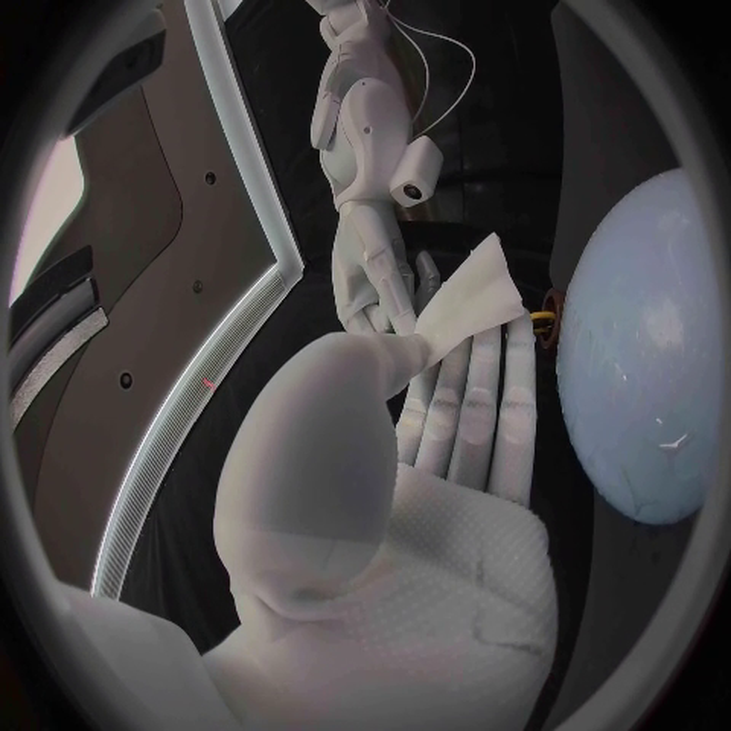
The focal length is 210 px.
Please give distance of the point at <185, 366> from the point at <215, 456>.
(A) 472.4 cm
(B) 52.8 cm
(C) 227.5 cm
(D) 109.6 cm
(B) 52.8 cm
Please identify which of the point at <185, 411> and the point at <264, 217> is nearest the camera.
(A) the point at <264, 217>
(B) the point at <185, 411>
(B) the point at <185, 411>
Tell me: the point at <305, 268> or the point at <241, 273>, which is nearer the camera?
(A) the point at <305, 268>
(B) the point at <241, 273>
(B) the point at <241, 273>
distance from camera to the point at <226, 236>?
(A) 106.7 cm
(B) 212.4 cm
(A) 106.7 cm
